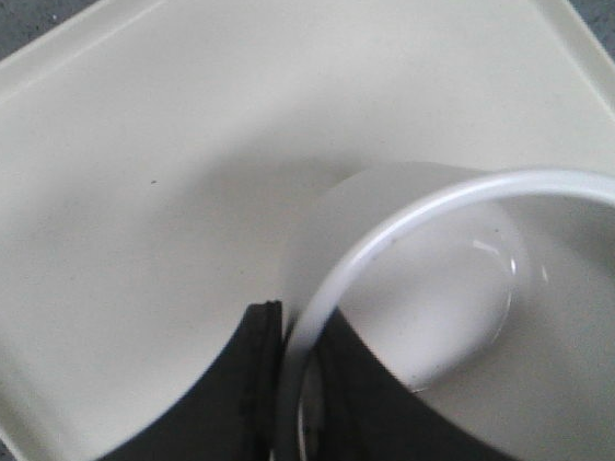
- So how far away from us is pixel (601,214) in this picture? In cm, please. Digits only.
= 12.4
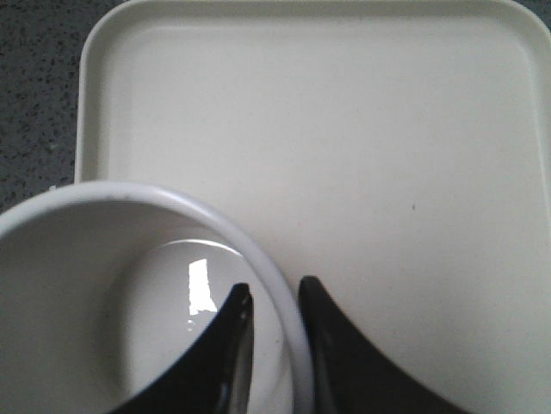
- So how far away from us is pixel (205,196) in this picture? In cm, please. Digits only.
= 19.4
